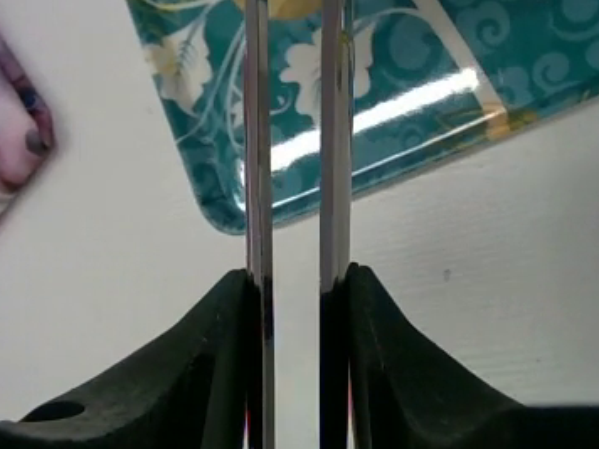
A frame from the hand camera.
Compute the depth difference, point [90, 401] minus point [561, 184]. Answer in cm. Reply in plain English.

Close to -17.0 cm.

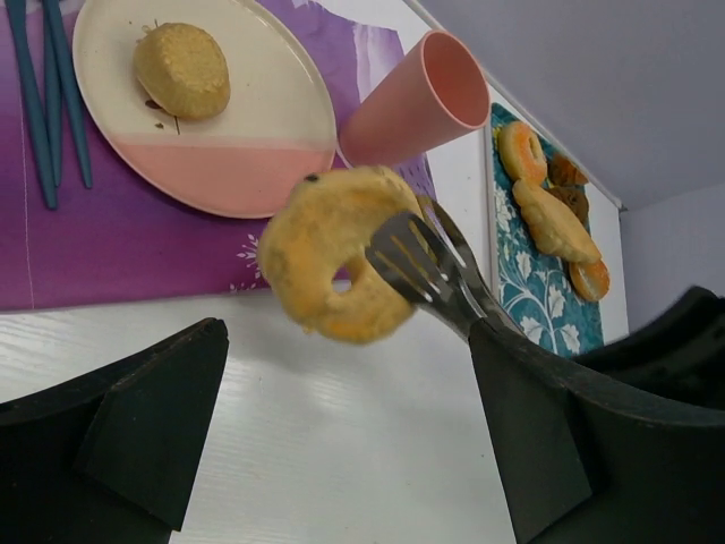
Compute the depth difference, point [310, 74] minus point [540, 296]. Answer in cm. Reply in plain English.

Close to -19.1 cm.

